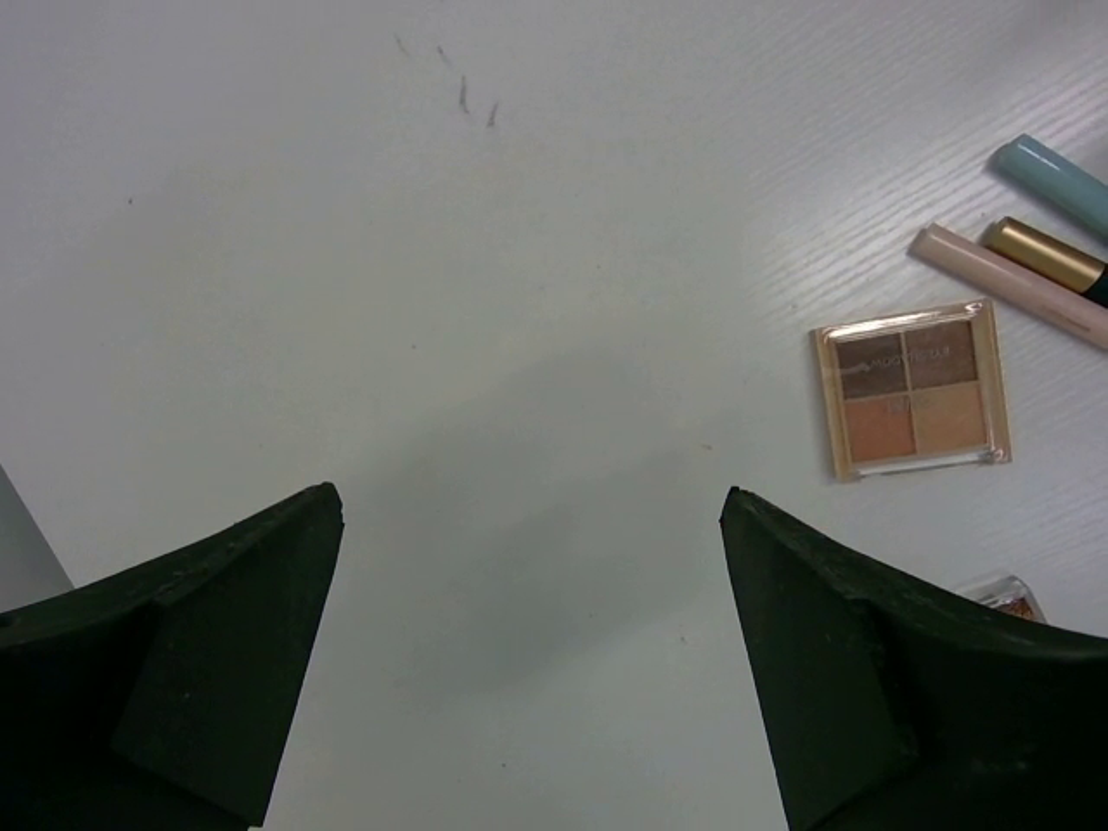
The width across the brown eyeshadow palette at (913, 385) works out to 0.07 meters.
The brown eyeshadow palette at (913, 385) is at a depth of 0.28 meters.
